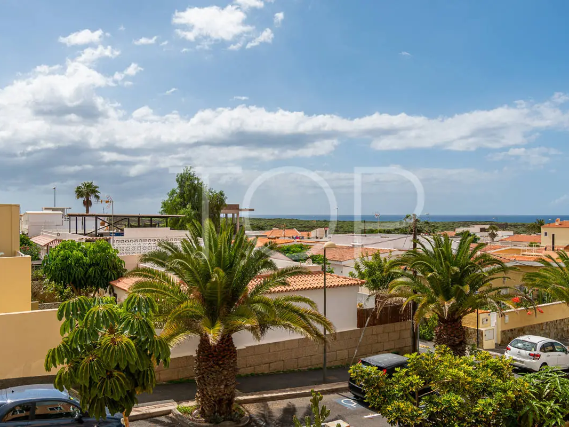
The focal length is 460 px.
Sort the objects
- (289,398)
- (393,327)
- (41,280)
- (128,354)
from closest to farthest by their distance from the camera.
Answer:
(128,354) < (289,398) < (393,327) < (41,280)

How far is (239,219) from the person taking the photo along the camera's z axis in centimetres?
2001

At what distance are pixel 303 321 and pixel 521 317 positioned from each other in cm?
1692

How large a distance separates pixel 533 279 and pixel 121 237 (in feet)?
73.2

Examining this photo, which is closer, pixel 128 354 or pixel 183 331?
pixel 128 354

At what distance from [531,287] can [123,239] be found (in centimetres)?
2201

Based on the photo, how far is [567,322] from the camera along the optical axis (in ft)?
89.0

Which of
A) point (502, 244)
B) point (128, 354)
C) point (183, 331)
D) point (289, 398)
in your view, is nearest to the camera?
point (128, 354)

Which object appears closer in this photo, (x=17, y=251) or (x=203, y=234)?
(x=203, y=234)

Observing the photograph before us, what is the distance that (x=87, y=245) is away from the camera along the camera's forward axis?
22234 millimetres

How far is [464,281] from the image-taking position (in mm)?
17298

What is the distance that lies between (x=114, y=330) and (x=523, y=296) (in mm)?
16372

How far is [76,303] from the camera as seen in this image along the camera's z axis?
8681 millimetres

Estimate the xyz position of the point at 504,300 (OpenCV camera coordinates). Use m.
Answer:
(8.17, 3.22, 17.03)

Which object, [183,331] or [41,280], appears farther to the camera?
[41,280]

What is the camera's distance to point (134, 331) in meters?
8.55

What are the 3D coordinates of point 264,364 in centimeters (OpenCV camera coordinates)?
(-75, 565, 1743)

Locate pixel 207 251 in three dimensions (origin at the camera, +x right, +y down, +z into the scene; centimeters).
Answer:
(-216, 108, 1313)

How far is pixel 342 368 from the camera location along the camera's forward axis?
62.3ft

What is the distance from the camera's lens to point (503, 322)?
23.5m

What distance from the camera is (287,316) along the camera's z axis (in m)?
12.9

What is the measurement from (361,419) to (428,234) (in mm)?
10885

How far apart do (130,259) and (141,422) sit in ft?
40.6
